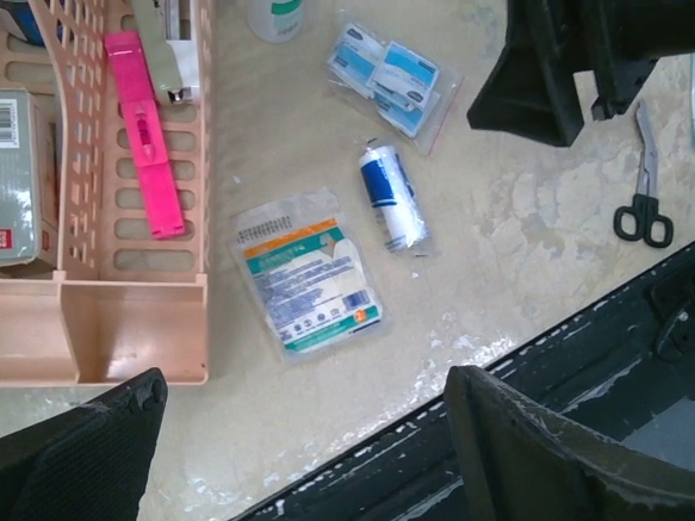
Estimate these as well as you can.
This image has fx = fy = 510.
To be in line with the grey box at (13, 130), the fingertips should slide 7.9 inches to the left.
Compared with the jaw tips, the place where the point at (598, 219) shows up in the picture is higher.
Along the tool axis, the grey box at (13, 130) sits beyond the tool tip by 8.3 inches.
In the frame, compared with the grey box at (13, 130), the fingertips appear lower.
